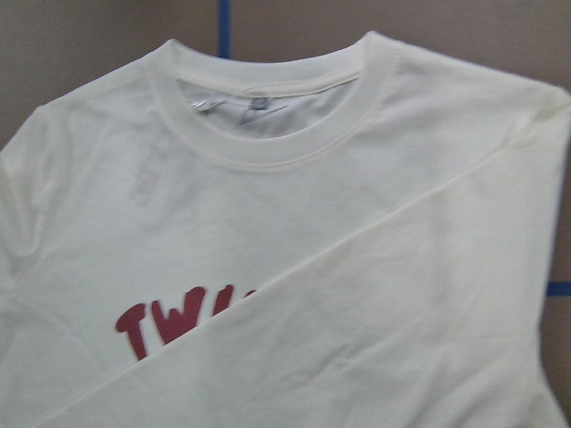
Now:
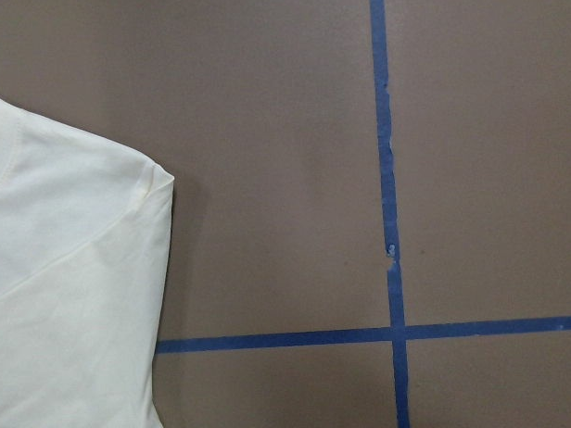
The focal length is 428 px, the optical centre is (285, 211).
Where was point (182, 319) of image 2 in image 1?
[564, 259]
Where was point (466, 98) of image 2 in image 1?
out of view
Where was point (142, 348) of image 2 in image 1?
[527, 287]
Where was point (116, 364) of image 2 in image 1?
[495, 303]
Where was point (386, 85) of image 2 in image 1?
out of view
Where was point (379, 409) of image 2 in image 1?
out of view
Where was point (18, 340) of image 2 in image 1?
[378, 274]
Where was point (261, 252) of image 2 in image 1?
out of view
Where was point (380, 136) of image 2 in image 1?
out of view
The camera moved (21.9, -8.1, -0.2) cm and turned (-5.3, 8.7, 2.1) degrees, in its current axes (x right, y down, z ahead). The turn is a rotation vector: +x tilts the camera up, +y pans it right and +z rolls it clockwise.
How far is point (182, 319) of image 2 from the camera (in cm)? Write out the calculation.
Match in image 1: (564, 259)
Lens distortion: small
Without the rotation = (564, 259) rotated by (5.3, -8.7, -2.1) degrees = (479, 209)
Parallax in x = 479 - 182 = 297 px
Pixels from centre = 479 - 285 = 194 px
Depth = (focal length * move right - pixels from centre * move ahead) / parallax = (428 * 21.9 - 194 * (-0.2)) / 297 = (9373.2 - (-38.8)) / 297 = 9412 / 297 = 31.7 cm
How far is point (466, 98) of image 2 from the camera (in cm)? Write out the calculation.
Match in image 1: out of view, so can't triangulate
Depth ~ 30.0 cm
